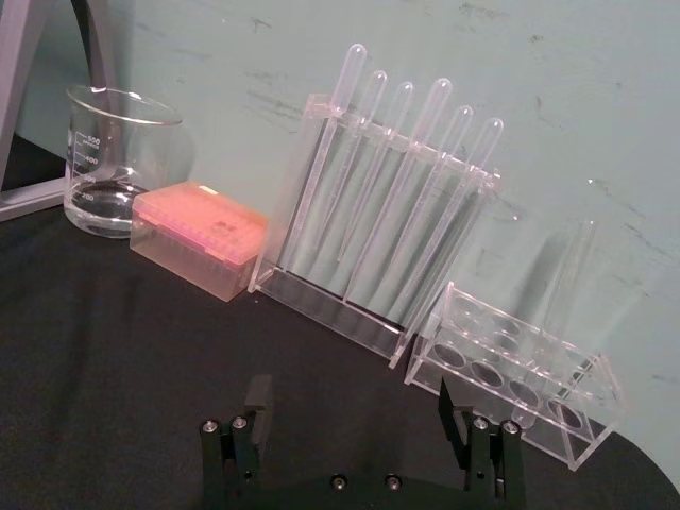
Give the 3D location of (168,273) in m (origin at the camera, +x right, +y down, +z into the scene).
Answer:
(-0.152, 0.017, 0.376)

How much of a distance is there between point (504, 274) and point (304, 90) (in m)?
0.250

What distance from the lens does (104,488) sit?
0.210 metres

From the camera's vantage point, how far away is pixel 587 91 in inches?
12.43

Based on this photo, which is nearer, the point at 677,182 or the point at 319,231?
the point at 677,182

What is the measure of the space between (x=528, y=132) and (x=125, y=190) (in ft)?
1.149

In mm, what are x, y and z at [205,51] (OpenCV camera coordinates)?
(-126, -195, 398)

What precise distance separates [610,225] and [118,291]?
40.6cm

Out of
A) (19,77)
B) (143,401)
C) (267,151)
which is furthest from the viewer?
(267,151)

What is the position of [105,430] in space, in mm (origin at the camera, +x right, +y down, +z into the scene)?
(-131, 99, 234)

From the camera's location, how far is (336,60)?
36.4cm

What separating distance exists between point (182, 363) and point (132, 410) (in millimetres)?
49

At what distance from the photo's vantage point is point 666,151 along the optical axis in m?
0.315

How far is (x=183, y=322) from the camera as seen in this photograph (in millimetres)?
329

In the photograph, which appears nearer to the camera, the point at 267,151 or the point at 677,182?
the point at 677,182

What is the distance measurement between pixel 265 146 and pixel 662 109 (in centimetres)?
32.9

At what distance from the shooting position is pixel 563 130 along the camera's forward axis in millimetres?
330

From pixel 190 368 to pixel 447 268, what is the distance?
23.8 centimetres

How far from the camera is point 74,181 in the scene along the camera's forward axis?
1.197 feet

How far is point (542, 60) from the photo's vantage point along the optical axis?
1.040 feet

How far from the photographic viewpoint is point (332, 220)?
0.417m

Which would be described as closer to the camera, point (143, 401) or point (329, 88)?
point (143, 401)

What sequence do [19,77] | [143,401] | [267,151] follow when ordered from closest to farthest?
1. [143,401]
2. [19,77]
3. [267,151]
